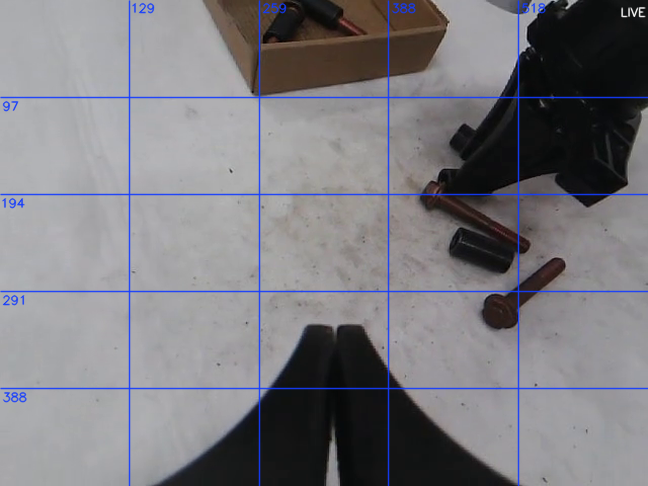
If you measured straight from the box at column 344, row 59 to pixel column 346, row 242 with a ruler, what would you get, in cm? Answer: That's roughly 14.2cm.
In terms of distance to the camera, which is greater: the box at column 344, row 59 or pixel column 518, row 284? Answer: The box at column 344, row 59 sits farther back.
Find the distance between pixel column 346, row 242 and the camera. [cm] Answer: Somewhere near 29.6cm.
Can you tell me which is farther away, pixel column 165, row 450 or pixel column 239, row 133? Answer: Pixel column 239, row 133 is deeper.
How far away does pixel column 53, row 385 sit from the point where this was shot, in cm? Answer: 21.9cm, roughly.
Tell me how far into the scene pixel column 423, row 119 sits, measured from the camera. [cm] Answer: 37.6cm.
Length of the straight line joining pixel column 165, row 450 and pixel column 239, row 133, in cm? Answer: Roughly 19.3cm.
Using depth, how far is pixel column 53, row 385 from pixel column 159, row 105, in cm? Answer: Just about 18.2cm.
